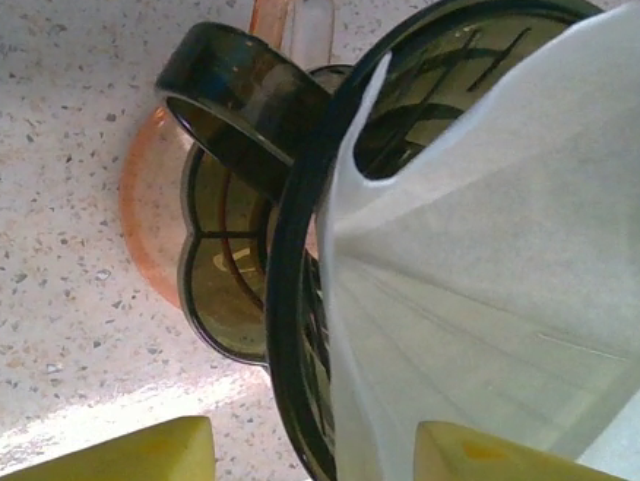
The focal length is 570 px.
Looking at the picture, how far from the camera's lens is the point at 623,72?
0.105 m

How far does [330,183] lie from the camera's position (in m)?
0.087

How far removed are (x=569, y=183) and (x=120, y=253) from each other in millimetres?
172

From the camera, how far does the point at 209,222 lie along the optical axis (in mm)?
152

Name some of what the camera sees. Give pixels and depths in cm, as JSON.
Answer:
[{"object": "coffee filter", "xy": [525, 256], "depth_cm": 13.1}]

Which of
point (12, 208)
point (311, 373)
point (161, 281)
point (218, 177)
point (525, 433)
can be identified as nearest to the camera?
point (311, 373)

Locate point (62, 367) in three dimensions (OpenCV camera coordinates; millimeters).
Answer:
(-103, 51, 223)

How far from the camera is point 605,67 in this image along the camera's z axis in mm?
103

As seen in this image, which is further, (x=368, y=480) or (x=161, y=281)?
(x=161, y=281)

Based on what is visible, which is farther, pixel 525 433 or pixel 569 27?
pixel 525 433

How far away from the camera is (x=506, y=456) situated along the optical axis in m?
0.076

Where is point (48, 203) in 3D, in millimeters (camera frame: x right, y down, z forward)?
(-104, -14, 214)

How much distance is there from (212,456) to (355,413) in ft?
0.081

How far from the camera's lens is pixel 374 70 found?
0.089 meters

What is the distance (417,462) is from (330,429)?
0.58 inches

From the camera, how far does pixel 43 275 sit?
216 millimetres

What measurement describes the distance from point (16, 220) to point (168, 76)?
5.82 inches

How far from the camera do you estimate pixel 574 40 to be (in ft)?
0.314
